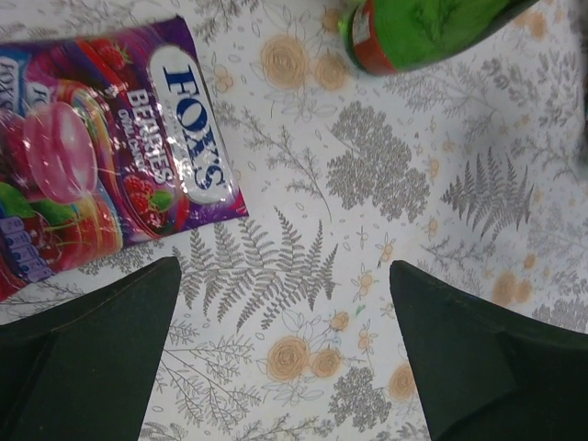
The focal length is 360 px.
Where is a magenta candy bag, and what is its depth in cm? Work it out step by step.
Pixel: (101, 156)
Edges: (55, 40), (121, 247)
Size in the image = sqrt((121 - 55)^2 + (247 - 40)^2) = 217 px
Actual size ≈ 11.6 cm
Depth = focal length * actual size / size in the image = 360 * 11.6 / 217 = 19.2 cm
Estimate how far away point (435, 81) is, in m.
0.338
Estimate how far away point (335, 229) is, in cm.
30.8
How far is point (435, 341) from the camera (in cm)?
10.4
